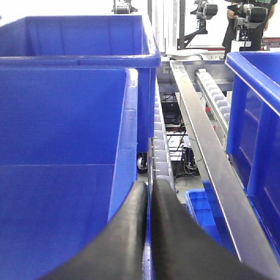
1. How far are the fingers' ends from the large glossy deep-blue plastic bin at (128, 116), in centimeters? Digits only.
16.6
